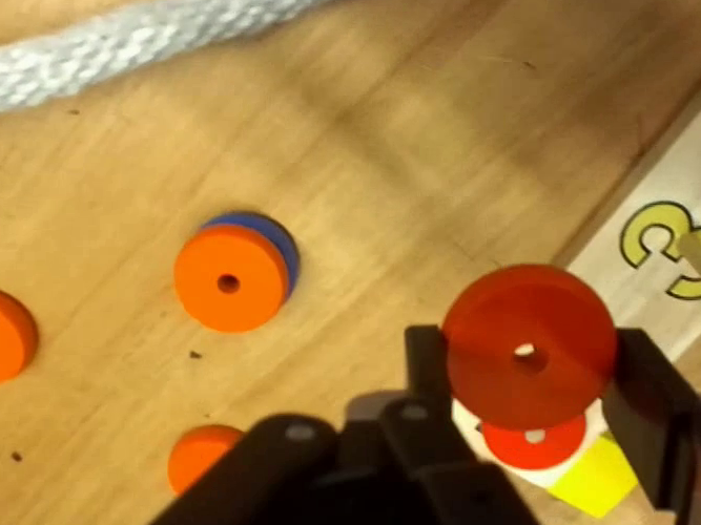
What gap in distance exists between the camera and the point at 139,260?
27.5cm

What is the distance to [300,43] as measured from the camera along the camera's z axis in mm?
238

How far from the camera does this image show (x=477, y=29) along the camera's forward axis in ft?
0.760

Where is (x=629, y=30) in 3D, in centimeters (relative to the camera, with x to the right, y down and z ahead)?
(8.3, -6.9, 22.8)

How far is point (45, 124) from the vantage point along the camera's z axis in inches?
10.03

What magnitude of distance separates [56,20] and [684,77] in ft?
0.631

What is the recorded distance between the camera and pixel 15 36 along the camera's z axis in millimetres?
243

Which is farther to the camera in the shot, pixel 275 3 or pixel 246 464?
pixel 275 3

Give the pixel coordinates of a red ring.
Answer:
[534, 447]

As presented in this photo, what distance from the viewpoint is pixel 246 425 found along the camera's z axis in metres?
0.304

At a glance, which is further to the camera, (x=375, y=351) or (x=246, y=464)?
(x=375, y=351)

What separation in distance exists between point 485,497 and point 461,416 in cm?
18.6

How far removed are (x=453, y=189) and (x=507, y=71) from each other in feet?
0.136

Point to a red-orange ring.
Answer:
(529, 303)

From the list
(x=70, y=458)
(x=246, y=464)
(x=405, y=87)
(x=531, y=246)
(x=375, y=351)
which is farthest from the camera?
(x=70, y=458)

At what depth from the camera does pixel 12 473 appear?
0.325 metres

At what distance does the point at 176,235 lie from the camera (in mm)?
269

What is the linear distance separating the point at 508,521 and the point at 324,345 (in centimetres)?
19.5

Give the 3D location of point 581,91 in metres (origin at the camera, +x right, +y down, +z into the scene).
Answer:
(0.072, -0.053, 0.237)
